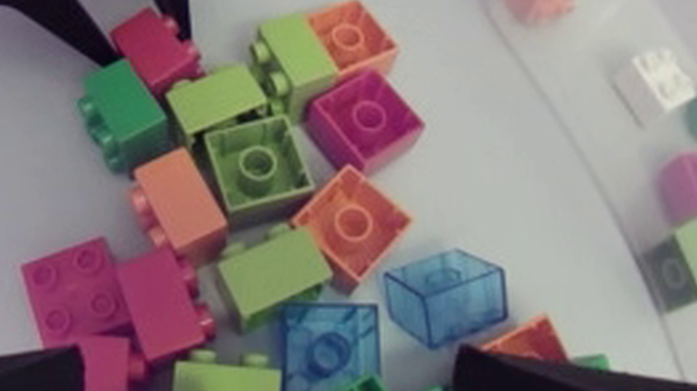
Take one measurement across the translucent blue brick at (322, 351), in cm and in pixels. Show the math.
True span ≈ 3.2 cm
Edge pixels: (280, 351), (379, 351)
Apparent span = 379 - 280 = 99 px
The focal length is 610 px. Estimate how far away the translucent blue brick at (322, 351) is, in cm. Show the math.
Distance from the camera = focal length * true span / apparent span = 610 * 3.2 / 99 = 19.7 cm
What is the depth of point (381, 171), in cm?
24.0
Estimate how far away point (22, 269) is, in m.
0.191
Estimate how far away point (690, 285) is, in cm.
20.0
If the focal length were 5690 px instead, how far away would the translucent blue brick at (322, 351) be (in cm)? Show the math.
Distance from the camera = focal length * true span / apparent span = 5690 * 3.2 / 99 = 183.9 cm
